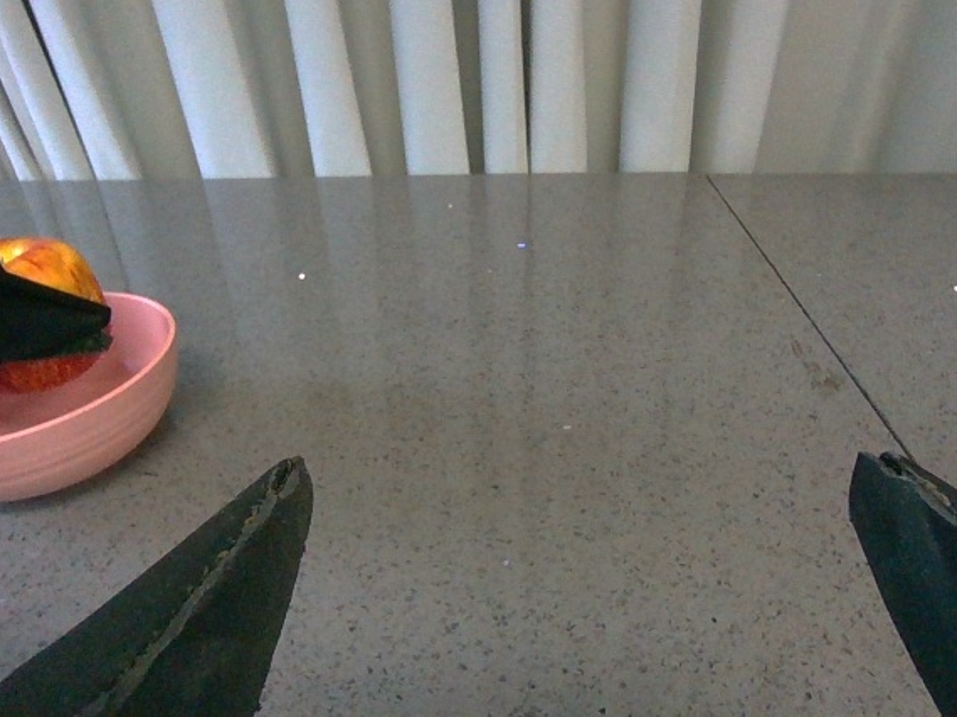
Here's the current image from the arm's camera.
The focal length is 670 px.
In the photo, the apple is found to the left of the gripper.
In the photo, the bowl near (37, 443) is found to the left of the gripper.
Depth-wise, along the approach, the bowl lies in front of the fingers by 5.2 inches.
